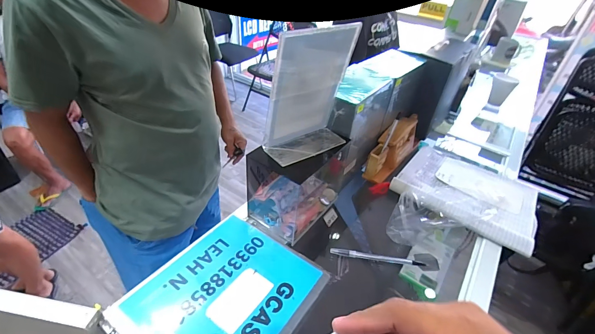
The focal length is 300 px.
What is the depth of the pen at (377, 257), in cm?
48.9
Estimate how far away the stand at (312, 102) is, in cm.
43.1
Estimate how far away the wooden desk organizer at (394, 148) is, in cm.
68.6
